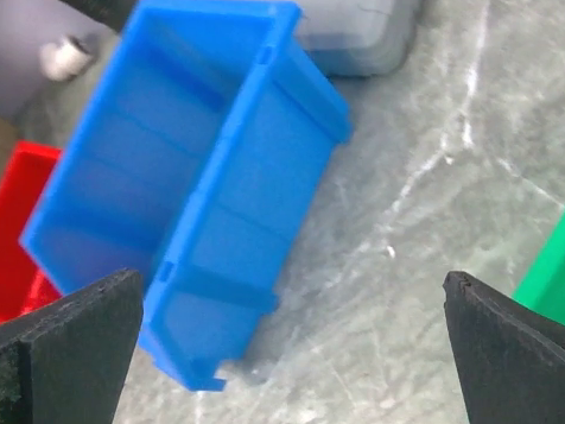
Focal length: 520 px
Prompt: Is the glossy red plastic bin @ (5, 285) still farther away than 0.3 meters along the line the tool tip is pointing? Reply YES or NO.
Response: NO

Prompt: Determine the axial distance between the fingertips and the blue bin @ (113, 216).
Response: 0.177 meters

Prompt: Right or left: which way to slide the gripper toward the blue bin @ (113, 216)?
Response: left

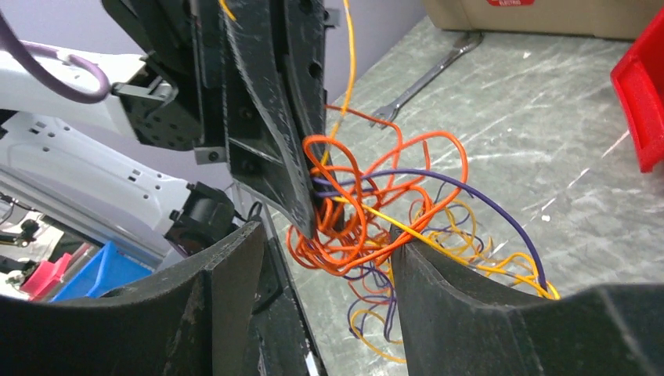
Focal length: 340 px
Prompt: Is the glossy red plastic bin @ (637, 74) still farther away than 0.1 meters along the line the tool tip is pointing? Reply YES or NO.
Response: YES

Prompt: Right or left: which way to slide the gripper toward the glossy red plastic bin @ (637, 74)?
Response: right

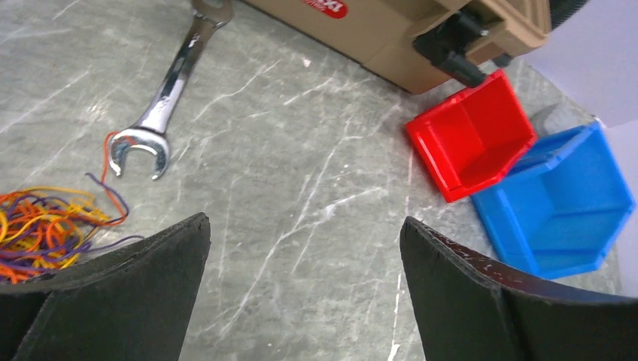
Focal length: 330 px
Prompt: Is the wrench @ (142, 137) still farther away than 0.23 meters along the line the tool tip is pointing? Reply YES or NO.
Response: NO

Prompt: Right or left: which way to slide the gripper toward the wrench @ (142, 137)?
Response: left

